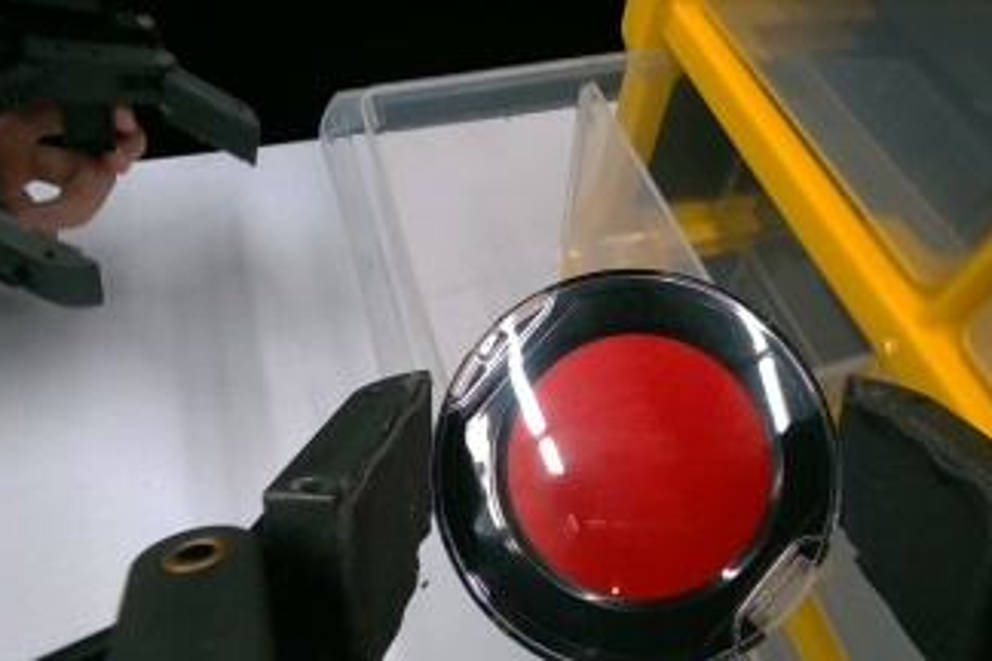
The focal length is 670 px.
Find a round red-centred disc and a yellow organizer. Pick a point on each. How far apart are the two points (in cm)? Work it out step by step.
Round red-centred disc: at (638, 451), depth ~ 8.6 cm
Yellow organizer: at (962, 133), depth ~ 12.8 cm
Difference in the image plane ~ 8.8 cm
Depth difference = 12.8 - 8.6 = 4.2 cm
Straight-line distance = sqrt(difference in the image plane**2 + depth difference**2) = sqrt(8.8**2 + 4.2**2) = 9.8 cm
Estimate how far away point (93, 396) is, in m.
0.329
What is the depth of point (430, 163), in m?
0.451
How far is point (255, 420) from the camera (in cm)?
33.5
